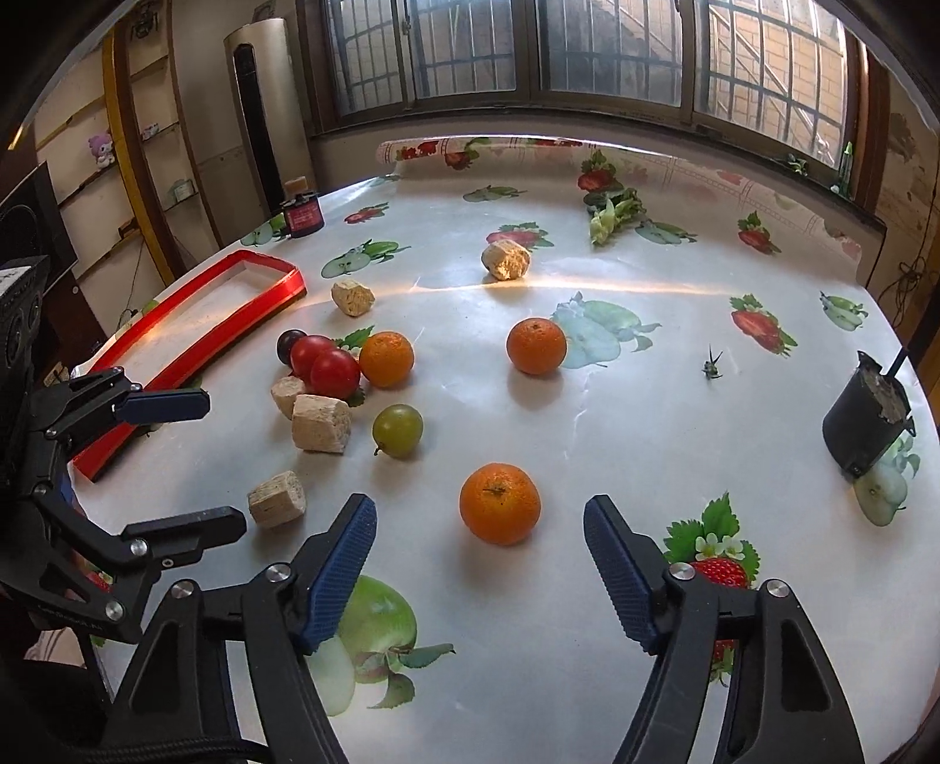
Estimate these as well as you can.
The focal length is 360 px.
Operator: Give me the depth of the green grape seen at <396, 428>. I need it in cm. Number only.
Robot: 18.0
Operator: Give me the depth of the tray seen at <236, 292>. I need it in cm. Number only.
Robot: 35.4
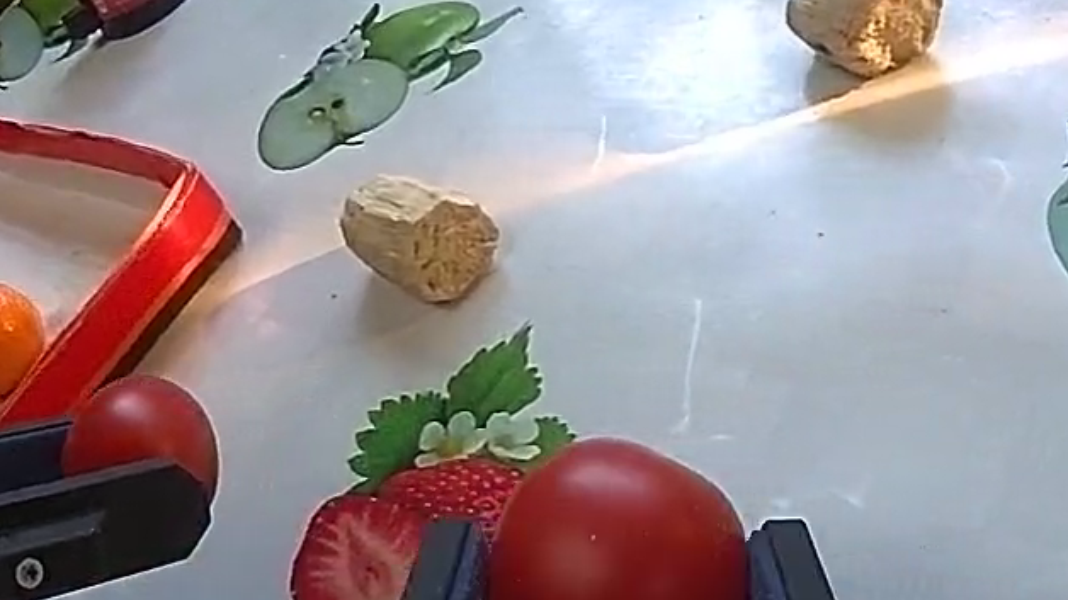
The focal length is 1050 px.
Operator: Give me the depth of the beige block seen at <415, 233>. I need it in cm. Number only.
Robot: 25.5
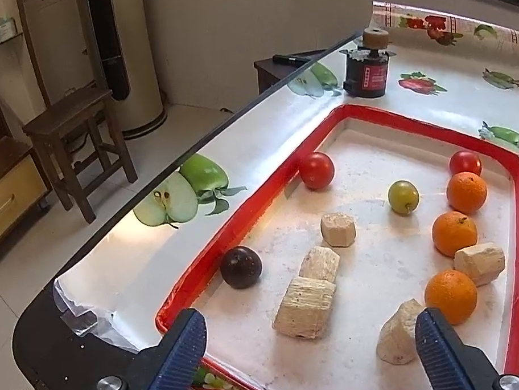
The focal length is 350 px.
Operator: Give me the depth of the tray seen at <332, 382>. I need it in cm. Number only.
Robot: 18.8
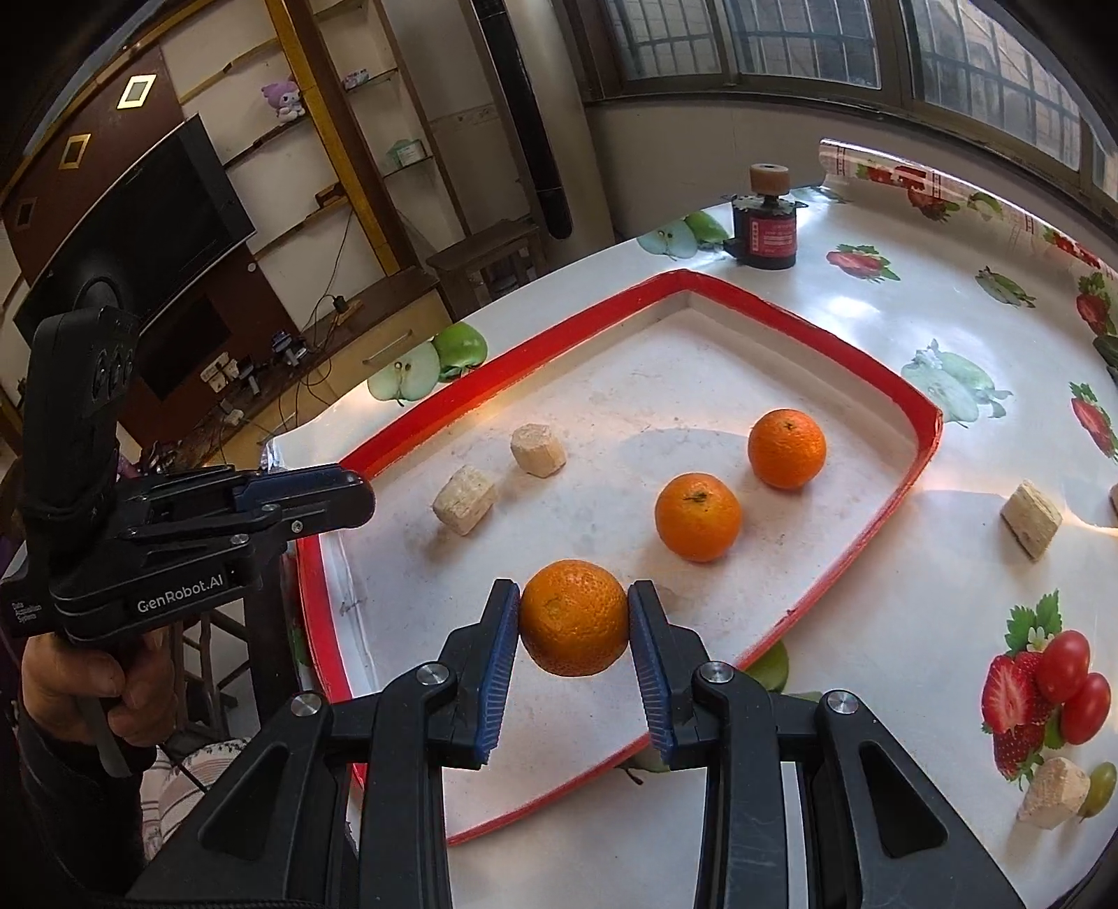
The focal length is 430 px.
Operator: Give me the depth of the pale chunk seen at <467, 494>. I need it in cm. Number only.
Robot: 19.7
